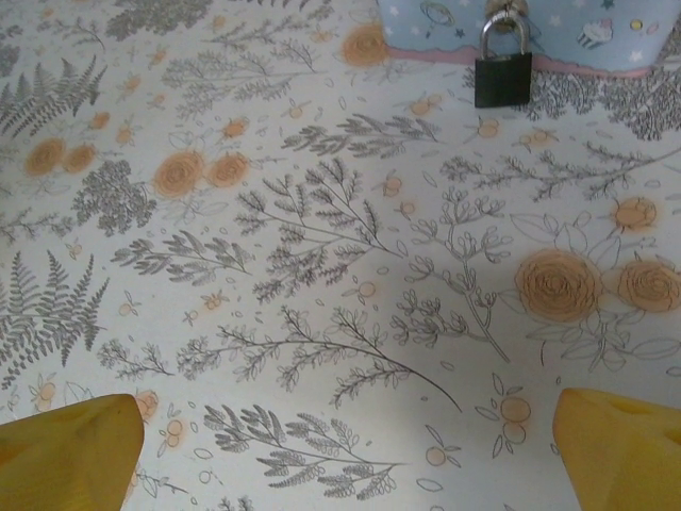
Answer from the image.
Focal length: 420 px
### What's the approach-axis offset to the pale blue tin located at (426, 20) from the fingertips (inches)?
Estimated 9.0 in.

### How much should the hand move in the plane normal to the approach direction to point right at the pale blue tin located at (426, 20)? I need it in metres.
It's 0.053 m to the right and 0.096 m up.

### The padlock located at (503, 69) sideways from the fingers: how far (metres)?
About 0.095 m to the right.

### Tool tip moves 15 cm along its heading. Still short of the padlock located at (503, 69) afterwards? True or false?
true

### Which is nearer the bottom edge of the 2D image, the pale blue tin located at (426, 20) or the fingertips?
The fingertips are nearer the bottom of the 2D image than the pale blue tin located at (426, 20).

